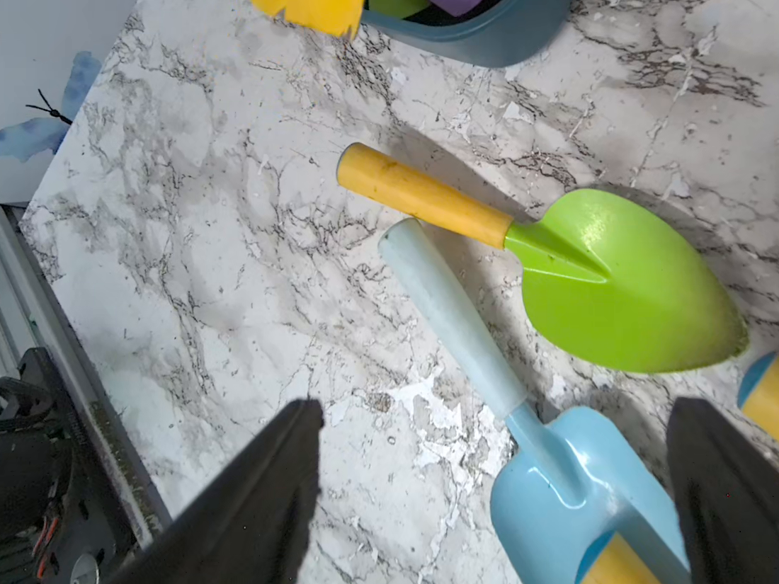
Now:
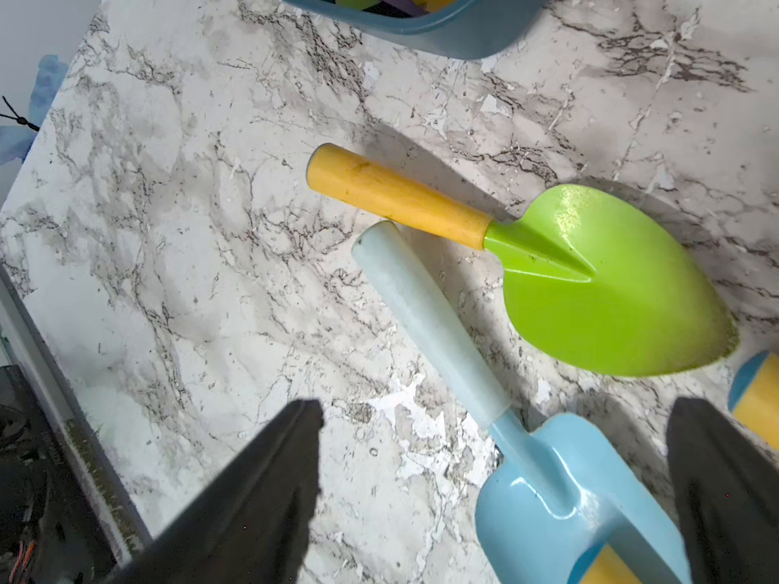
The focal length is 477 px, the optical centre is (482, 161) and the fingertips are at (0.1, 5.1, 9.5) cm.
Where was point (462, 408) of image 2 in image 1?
[479, 400]
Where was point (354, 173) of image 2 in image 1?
[382, 171]
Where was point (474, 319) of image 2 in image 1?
[492, 315]
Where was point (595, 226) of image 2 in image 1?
[613, 230]
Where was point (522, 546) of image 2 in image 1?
[534, 534]
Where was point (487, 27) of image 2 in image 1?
[513, 37]
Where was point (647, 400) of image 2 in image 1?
[659, 397]
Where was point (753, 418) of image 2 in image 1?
[761, 414]
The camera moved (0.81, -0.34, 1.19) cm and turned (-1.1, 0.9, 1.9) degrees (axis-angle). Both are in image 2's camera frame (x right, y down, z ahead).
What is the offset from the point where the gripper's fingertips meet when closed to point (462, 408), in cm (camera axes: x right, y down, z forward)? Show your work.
Same point in image 1: (479, 400)
Lens distortion: small
With the camera's turn undone = (479, 400) rotated by (1.1, -0.9, -1.9) degrees = (479, 389)
Disparity in y = 389 - 408 = -19 px
Pixels from centre = 389 - 161 = 228 px
Depth = (focal length · move down - pixels from centre · move ahead) / disparity = (477 · (-0.34) - 228 · 1.19) / (-19) = (-162.18 - 271.32) / (-19) = -433.5 / (-19) = 22.8 cm
Right of the camera ≈ -1.0 cm
Down from the camera ≈ 11.0 cm
Offset = (right, down, depth) - fingertips = (-1.0, 11.0, 22.8) - (0.1, 5.1, 9.5) = (-1.1, 5.9, 13.3) cm
Would closing now pinch that exact spot? no
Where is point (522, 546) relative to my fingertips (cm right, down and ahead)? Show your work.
Same point in image 1: (534, 534)
Lens distortion: small
With the camera's turn undone = (534, 534) rotated by (1.1, -0.9, -1.9) degrees = (538, 517)
Disparity in y = 517 - 546 = -29 px
Pixels from centre = 517 - 161 = 356 px
Depth = (focal length · move down - pixels from centre · move ahead) / disparity = (477 · (-0.34) - 356 · 1.19) / (-29) = (-162.18 - 423.64) / (-29) = -585.82 / (-29) = 20.2 cm
Right of the camera ≈ 1.7 cm
Down from the camera ≈ 15.3 cm
Offset = (right, down, depth) - fingertips = (1.7, 15.3, 20.2) - (0.1, 5.1, 9.5) = (1.6, 10.2, 10.7) cm
Would closing now pinch that exact spot? no
